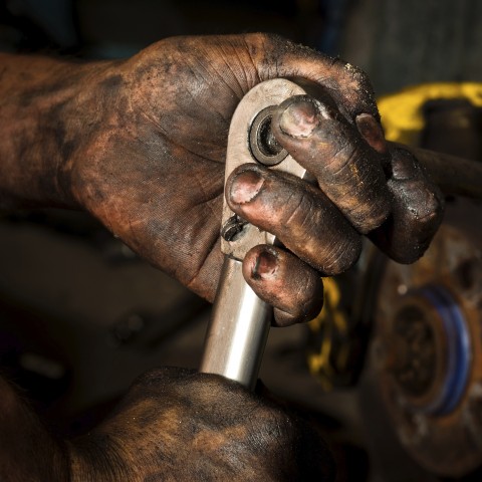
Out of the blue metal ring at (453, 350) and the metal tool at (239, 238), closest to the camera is the metal tool.
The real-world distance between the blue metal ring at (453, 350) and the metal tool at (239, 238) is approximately 10.2 inches.
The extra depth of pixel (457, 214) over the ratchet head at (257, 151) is 8.2 inches.
